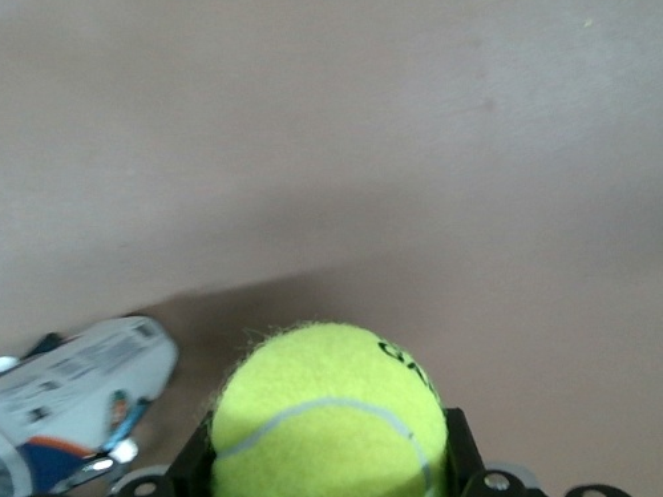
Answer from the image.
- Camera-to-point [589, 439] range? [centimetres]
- 41.1 cm
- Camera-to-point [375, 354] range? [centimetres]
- 12.8 cm
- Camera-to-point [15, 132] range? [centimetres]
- 41.9 cm
